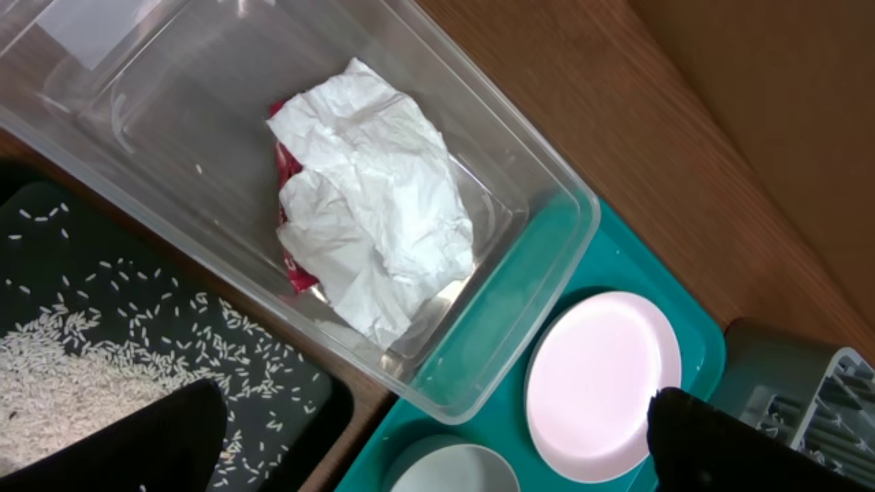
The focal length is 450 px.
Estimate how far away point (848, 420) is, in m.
0.495
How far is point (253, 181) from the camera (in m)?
0.322
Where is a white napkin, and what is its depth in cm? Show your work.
Position in the image: (375, 233)
Edge pixels: (291, 100), (440, 289)
Size in the image = √((440 - 291)² + (289 - 100)²) = 241 px
Actual size ≈ 17.6 cm
Distance = focal length × actual size / size in the image = 450 × 17.6 / 241 = 32.9 cm
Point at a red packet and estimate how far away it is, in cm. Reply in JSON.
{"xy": [302, 280], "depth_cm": 29.6}
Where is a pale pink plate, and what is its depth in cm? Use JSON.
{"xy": [606, 360], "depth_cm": 44.5}
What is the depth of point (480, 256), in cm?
38.6
